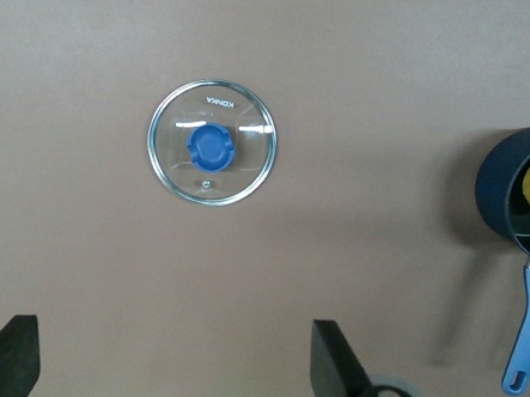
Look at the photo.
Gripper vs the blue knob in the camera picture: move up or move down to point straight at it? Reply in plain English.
It has to go up to point at the blue knob.
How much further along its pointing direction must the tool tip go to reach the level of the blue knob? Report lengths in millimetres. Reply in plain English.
420 millimetres along the approach axis.
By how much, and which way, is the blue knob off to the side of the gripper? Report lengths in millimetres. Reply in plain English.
My estimate is 16 millimetres to the right.
